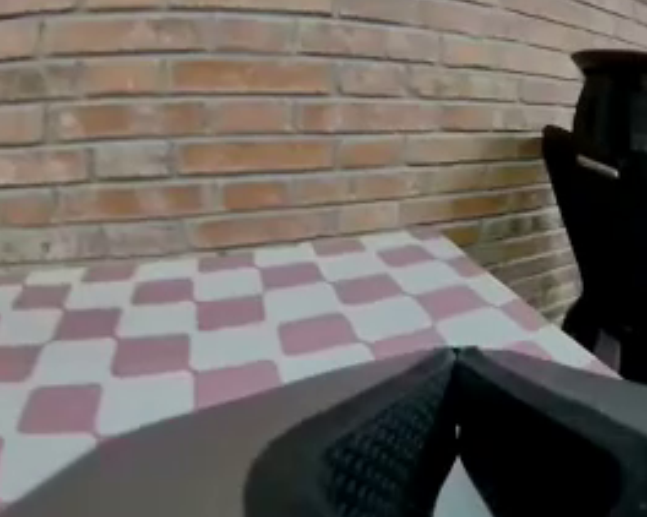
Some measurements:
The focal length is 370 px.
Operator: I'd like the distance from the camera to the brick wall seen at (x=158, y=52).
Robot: 47.2 cm, roughly.
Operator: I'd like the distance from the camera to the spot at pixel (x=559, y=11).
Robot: 51.6 cm, roughly.
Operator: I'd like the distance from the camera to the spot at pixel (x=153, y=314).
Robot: 48.3 cm, roughly.
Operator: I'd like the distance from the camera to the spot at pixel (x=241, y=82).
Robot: 50.9 cm, roughly.
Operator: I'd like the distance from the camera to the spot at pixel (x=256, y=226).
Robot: 61.3 cm, roughly.
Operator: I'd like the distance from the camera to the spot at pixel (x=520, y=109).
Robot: 60.2 cm, roughly.
